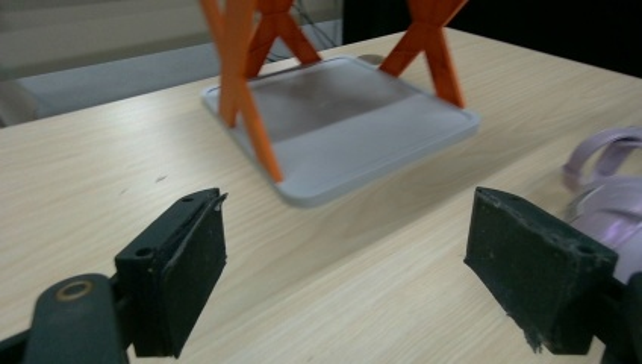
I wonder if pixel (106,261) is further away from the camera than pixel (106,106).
nope
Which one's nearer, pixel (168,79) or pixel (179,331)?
pixel (179,331)
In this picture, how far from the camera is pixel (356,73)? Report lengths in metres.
0.46 m
